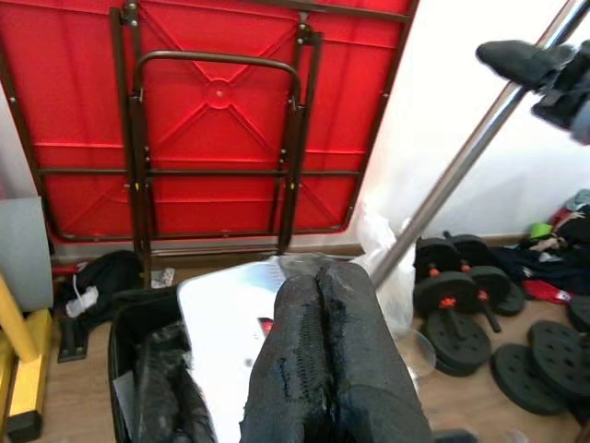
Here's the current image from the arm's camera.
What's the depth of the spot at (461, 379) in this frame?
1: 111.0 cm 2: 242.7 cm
1

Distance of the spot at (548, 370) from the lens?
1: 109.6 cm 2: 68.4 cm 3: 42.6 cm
1

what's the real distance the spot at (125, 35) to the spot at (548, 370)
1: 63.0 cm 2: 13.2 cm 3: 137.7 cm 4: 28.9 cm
3

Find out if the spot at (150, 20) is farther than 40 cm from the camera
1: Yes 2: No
1

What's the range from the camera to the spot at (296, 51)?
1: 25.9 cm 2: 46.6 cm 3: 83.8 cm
3

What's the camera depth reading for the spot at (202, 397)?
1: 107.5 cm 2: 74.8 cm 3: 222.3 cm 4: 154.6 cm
2

